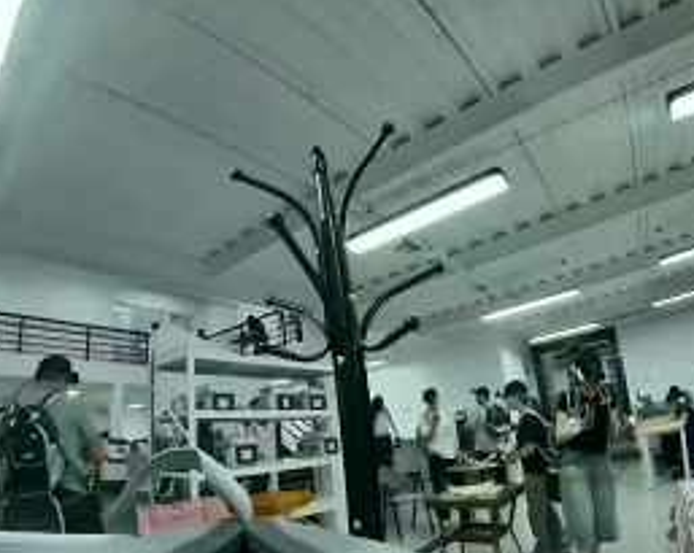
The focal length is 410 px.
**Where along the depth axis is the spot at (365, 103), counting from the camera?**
Roughly 7.5 feet.

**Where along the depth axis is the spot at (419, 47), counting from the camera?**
Roughly 6.5 feet.

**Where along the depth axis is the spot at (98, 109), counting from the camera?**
Roughly 6.1 feet.

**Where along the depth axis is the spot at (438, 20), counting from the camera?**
Roughly 6.0 feet.

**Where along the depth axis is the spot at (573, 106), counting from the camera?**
Roughly 8.1 feet.

